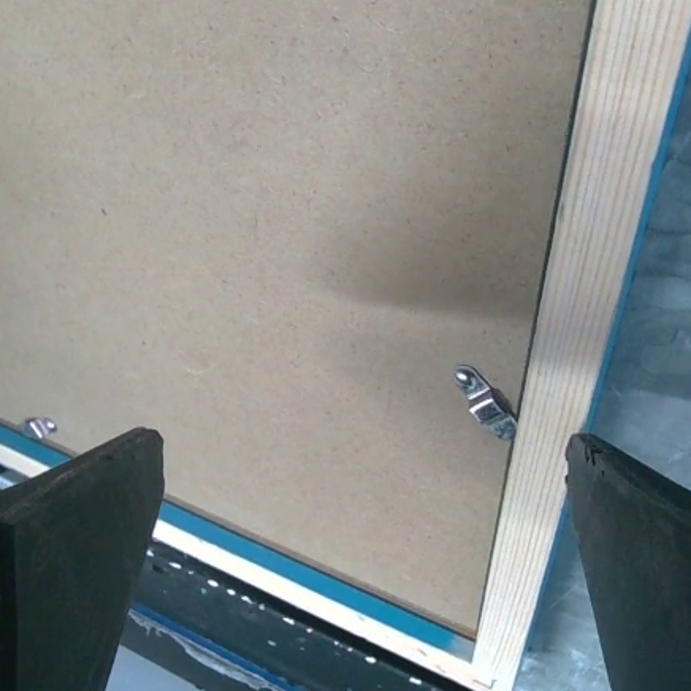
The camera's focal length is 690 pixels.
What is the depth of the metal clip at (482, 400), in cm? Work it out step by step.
Actual span ≈ 2.2 cm
Endpoints: (455, 375), (516, 433)
Apparent span = √((516 − 455)² + (433 − 375)²) = 84 px
Depth = focal length × actual span / apparent span = 690 × 2.2 / 84 = 18.1 cm
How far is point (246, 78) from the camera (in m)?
0.16
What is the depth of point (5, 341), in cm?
27.0
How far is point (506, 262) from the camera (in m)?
0.15
